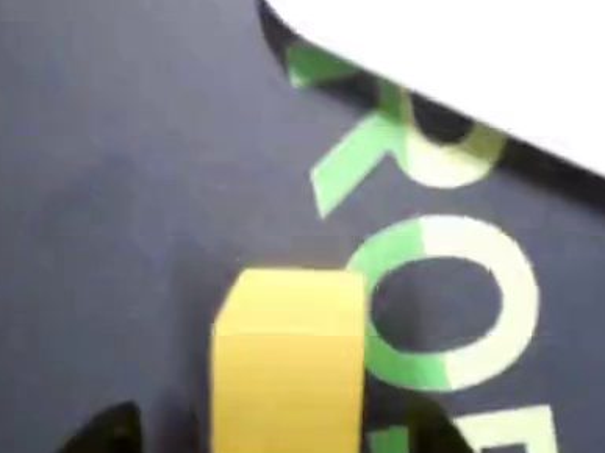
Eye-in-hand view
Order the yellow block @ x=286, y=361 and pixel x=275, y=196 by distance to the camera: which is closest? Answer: yellow block @ x=286, y=361
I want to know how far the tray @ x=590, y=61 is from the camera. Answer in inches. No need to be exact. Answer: 4
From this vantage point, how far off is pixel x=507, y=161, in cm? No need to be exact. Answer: 12
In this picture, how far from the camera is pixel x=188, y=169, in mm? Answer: 125
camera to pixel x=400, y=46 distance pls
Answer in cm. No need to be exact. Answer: 12
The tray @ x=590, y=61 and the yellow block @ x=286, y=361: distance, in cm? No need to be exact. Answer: 9
